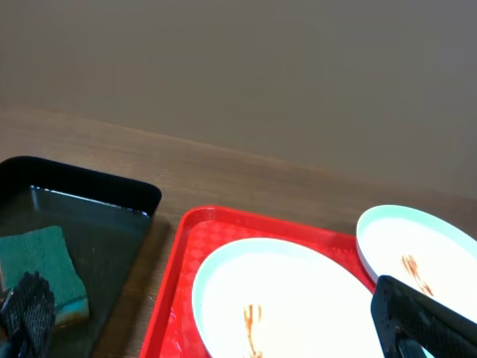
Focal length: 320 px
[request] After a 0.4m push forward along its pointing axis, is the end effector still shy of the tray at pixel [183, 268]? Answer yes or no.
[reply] No
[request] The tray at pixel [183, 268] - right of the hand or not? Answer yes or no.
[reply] No
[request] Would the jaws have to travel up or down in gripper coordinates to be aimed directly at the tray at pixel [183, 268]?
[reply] Down
